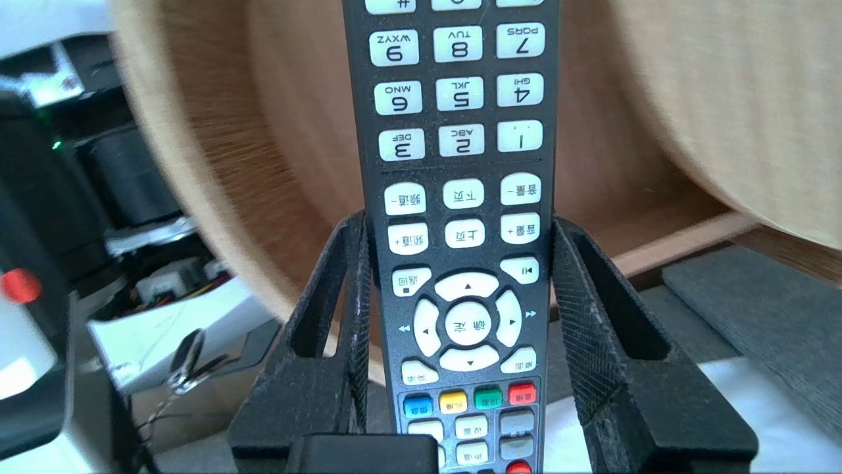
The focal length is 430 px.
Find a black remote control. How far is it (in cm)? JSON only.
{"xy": [454, 58], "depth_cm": 9.6}
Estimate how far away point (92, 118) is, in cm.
57.8
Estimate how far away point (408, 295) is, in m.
0.111
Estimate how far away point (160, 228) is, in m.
0.604
